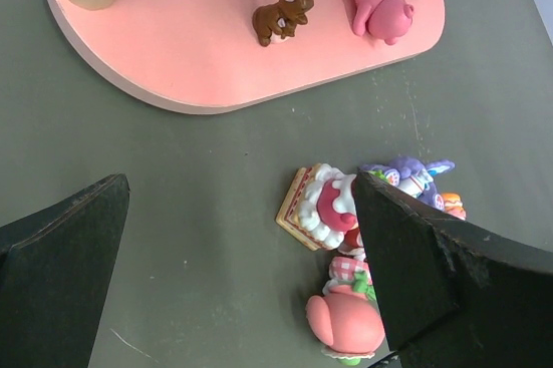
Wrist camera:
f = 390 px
Input: After going 8 cm forward, am I still short of the pink figurine near (x=384, y=14)?
a. Yes
b. No
Output: a
Input: Looking at the image, how far left or right of the fingertips is the purple bunny near (x=406, y=172)?
a. right 13 cm
b. left 13 cm
Output: a
Input: how much distance between gripper fingers and the brown bunny near (x=275, y=21)
a. 14 cm
b. 7 cm
c. 28 cm
Output: a
Input: Tell me which way, left or right, the TCP should go for the pink figurine near (x=384, y=14).
a. right
b. left
Output: a
Input: How far should the end effector advance along its axis to be level with the purple bunny near (x=406, y=172)?
a. 35 cm
b. 17 cm
c. 8 cm
Output: c
